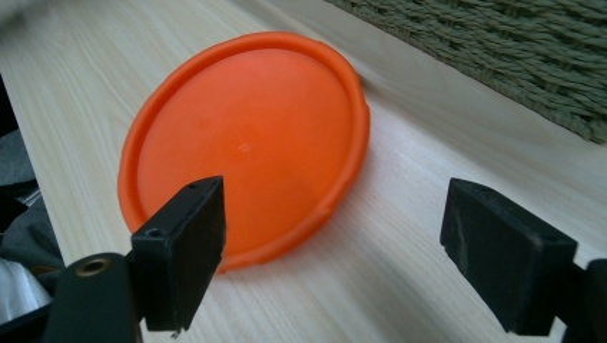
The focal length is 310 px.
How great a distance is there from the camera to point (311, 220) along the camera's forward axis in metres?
0.142

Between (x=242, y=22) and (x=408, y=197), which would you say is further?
(x=242, y=22)

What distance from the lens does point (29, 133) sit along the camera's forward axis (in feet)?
0.858

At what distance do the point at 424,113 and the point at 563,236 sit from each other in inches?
4.68

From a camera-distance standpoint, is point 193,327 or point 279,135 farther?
point 279,135

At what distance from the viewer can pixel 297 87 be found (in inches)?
7.32

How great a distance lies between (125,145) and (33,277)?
20.4 centimetres

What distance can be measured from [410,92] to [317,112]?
0.182ft

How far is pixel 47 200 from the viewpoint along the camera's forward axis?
221 millimetres

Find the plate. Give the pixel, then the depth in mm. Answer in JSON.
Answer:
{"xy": [244, 150], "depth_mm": 185}

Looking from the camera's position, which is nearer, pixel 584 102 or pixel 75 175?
pixel 584 102

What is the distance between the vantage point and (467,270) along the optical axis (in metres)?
0.085

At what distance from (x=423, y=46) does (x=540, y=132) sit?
0.261 ft

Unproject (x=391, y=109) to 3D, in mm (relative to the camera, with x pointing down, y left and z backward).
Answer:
(-36, -51, -179)

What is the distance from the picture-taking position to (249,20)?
248mm

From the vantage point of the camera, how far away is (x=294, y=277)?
0.501 feet

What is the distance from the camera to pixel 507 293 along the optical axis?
0.070m

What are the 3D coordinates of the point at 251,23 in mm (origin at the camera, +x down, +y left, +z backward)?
(-117, 41, -246)
